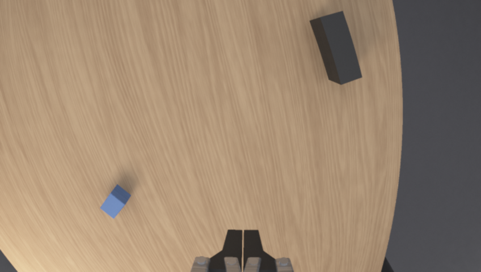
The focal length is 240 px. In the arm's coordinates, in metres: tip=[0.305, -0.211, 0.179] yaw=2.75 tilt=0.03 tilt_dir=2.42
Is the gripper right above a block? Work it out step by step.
Block: pixel (336, 47)
Spot straight below the gripper: (241, 161)
Offset right in the picture ≈ 0.075 m
Offset up in the picture ≈ 0.113 m
Picture right, in the arm's axes = (cos(yaw), sin(yaw)) = (cos(2.75), sin(2.75)) = (-0.924, 0.382)
Picture up, in the arm's axes = (-sin(yaw), cos(yaw)) = (-0.382, -0.924)
Move = offset right × picture right + offset up × picture up = 0.075 × (-0.924, 0.382) + 0.113 × (-0.382, -0.924) = (-0.112, -0.076) m
Target = tip + move = (0.305, -0.211) + (-0.112, -0.076) = (0.193, -0.287) m
Length of the move = √((-0.112)² + (-0.076)²) = 0.135 m
Lined up (within 0.02 m)? 0.135 ≥ 0.02, so no
